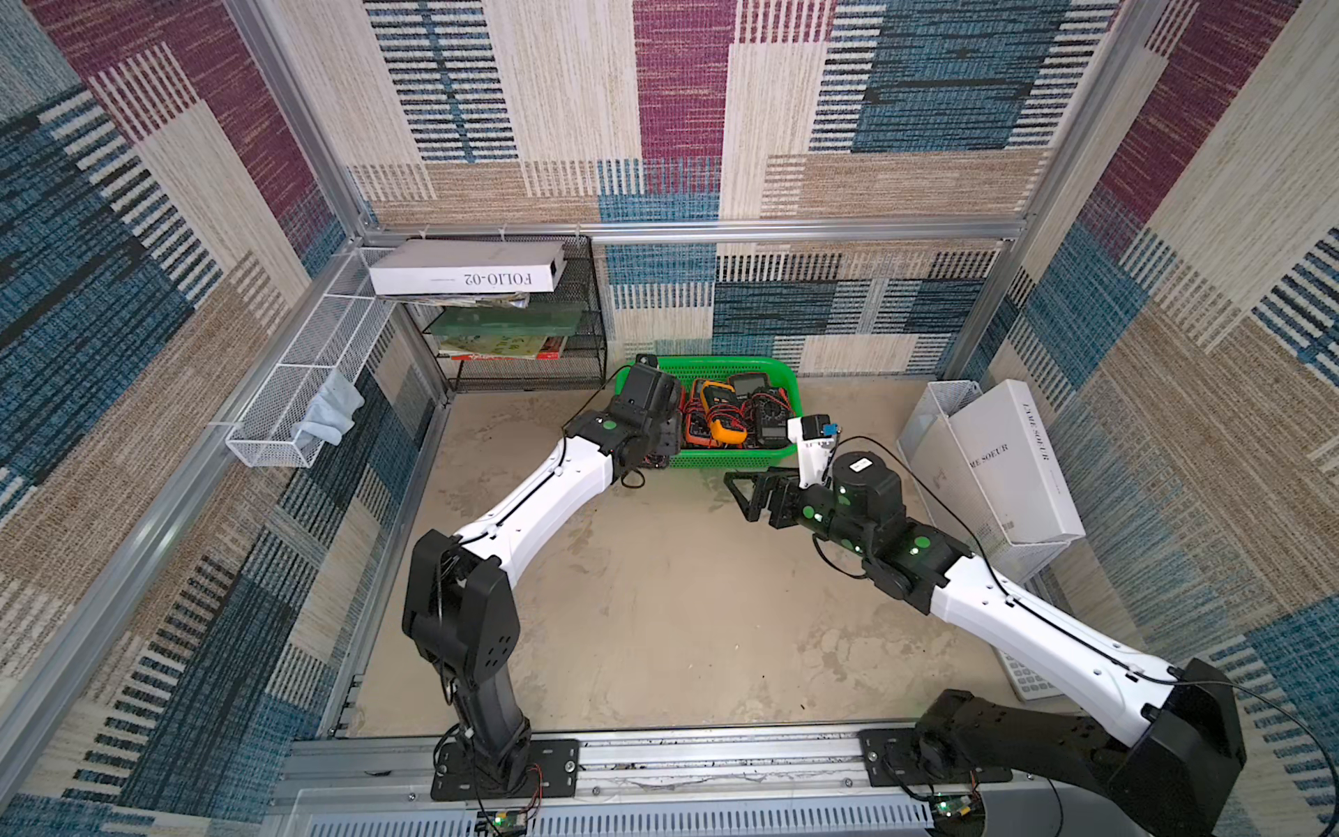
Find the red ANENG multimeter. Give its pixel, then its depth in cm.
(743, 384), 109.2 cm
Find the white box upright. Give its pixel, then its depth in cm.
(1005, 444), 85.1 cm
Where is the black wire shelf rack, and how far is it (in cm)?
(587, 358), 103.0 cm
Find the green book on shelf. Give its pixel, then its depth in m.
(496, 330), 0.948 m
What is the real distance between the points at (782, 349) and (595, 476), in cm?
75.3
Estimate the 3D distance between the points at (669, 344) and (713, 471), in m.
0.312
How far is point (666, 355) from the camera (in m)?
1.211
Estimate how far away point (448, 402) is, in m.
1.244
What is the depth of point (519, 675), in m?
0.836
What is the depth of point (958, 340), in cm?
119.0
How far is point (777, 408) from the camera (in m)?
1.015
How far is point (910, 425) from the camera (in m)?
1.070
